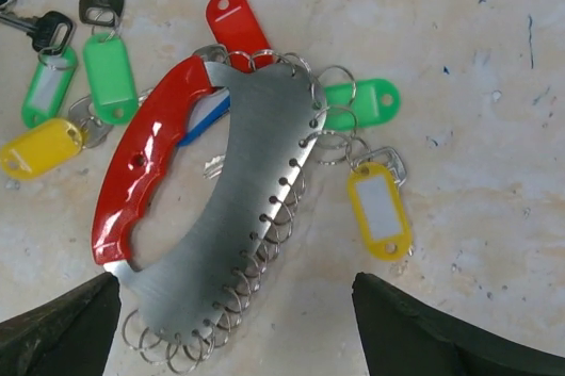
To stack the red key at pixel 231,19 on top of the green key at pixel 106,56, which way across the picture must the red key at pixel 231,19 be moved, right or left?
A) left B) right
A
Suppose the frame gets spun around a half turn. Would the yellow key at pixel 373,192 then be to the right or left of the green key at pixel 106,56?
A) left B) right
A
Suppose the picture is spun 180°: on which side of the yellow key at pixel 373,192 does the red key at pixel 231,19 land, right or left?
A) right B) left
A
